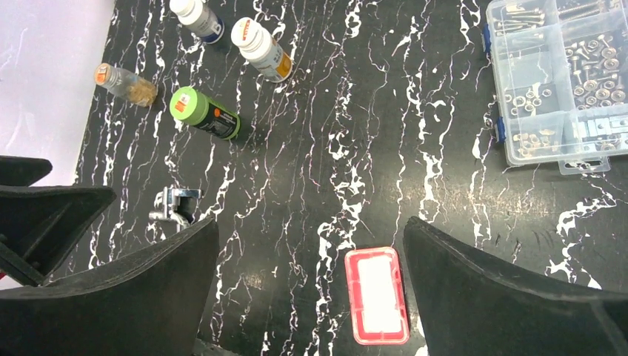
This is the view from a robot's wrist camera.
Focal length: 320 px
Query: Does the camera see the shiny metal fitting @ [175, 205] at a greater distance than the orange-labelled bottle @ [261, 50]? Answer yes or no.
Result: yes
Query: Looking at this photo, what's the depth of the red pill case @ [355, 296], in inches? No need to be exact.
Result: 17 inches
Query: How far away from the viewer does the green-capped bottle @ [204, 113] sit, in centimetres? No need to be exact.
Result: 46 centimetres
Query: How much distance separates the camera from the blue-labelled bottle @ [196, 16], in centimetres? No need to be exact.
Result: 53 centimetres
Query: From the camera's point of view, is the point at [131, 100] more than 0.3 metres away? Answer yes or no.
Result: yes
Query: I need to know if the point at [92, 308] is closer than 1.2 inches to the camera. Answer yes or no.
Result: no
